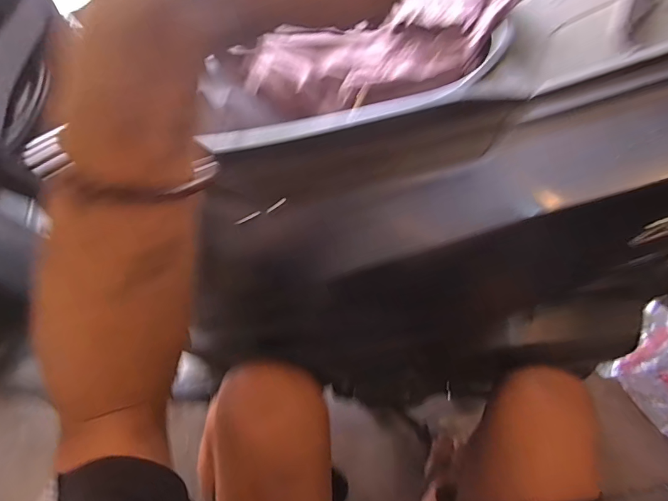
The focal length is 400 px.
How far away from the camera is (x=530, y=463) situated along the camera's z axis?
1.136ft

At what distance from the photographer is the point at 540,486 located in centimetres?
33.8

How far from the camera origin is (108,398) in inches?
9.14

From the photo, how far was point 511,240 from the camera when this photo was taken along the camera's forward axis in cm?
40.1

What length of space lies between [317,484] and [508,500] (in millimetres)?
167

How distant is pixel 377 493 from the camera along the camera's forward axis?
758mm

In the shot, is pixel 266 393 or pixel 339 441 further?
pixel 339 441

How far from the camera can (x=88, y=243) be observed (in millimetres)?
175

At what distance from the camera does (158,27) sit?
0.12 meters

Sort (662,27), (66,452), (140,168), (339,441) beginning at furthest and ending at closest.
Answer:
1. (339,441)
2. (662,27)
3. (66,452)
4. (140,168)

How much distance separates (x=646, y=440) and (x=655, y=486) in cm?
8.2

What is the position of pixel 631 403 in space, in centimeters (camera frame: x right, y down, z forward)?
(62.4, 32.1, 84.4)

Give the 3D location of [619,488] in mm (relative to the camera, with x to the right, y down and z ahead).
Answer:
(552, 461, 779)

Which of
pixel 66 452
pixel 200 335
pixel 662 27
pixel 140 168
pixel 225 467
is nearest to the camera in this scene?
pixel 140 168

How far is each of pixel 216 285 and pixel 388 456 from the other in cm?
59.0

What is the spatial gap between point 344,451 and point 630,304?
563 mm

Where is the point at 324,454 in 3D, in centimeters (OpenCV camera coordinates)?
(-1.0, 18.7, 36.8)

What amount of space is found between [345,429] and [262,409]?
1.625 feet

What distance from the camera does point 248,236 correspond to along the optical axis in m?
0.33

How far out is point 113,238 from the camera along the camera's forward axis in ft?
0.57

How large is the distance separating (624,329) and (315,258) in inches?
14.09

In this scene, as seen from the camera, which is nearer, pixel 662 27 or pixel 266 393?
pixel 662 27

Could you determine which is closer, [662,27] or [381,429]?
[662,27]
